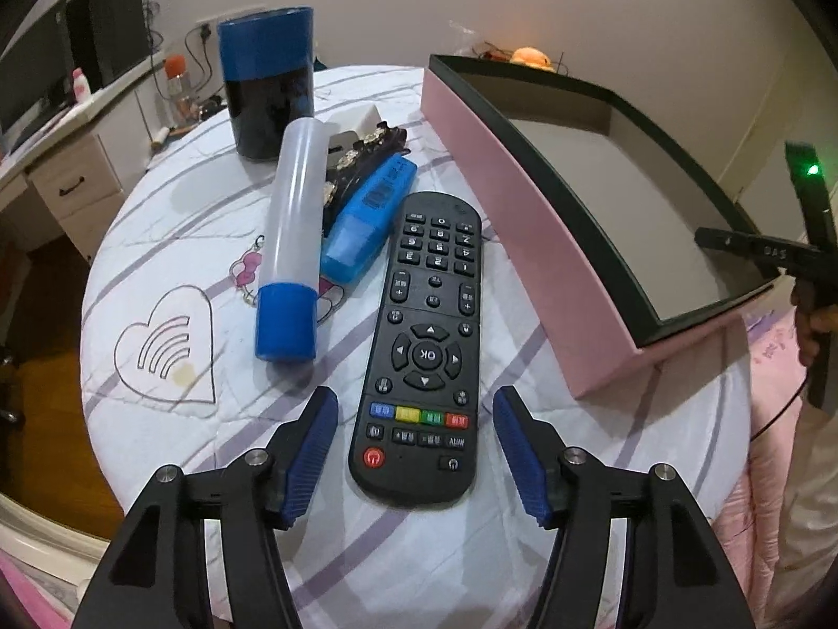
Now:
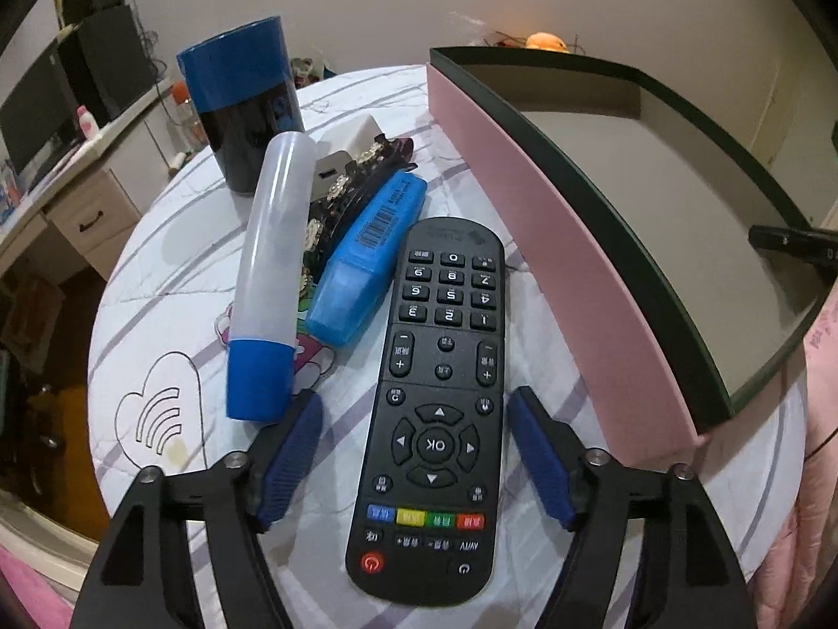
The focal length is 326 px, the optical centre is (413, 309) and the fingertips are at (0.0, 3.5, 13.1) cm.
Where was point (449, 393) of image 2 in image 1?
[438, 317]
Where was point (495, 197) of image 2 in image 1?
[474, 184]
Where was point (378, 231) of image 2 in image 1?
[379, 197]
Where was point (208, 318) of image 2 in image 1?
[221, 259]
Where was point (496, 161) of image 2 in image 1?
[480, 156]
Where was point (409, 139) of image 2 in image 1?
[404, 129]
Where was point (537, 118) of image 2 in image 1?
[521, 125]
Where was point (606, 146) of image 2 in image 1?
[579, 155]
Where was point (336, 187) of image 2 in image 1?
[346, 159]
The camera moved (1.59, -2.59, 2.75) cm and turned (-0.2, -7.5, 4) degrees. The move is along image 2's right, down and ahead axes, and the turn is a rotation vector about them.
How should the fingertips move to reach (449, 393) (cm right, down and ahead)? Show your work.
Same point in image 1: (438, 317)
Lens distortion: small
With the camera's turn undone = (438, 317) rotated by (0.2, 7.5, -4) degrees = (482, 313)
Disparity in y = 313 − 393 = -80 px
Pixels from centre = 313 − 309 = 4 px
Depth = (focal length × move down − pixels from centre × move ahead) / disparity = (326 × (-2.59) − 4 × 2.75) / (-80) = (-844.34 − 11) / (-80) = -855.34 / (-80) = 10.7 cm
Right of the camera = (x − centre x) × depth / focal length = (449 − 413) × 10.7 / 326 = 1.2 cm
Down from the camera = (y − centre y) × depth / focal length = (393 − 309) × 10.7 / 326 = 2.8 cm
From the fingertips = (right, down, depth) − fingertips = (1.2, 2.8, 10.7) − (0.0, 3.5, 13.1) = (1.2, -0.7, -2.4) cm
Would the fingertips close on that exact spot? maybe
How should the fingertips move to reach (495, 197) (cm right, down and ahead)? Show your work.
Same point in image 1: (474, 184)
Lens distortion: too large to triangulate
Depth by eye ≈ 16.5 cm
Right of the camera ≈ 4.4 cm
Down from the camera ≈ -6.1 cm
From the fingertips = (right, down, depth) − fingertips = (4.4, -6.1, 16.5) − (0.0, 3.5, 13.1) = (4.4, -9.6, 3.4) cm
Would the fingertips close on that exact spot? no
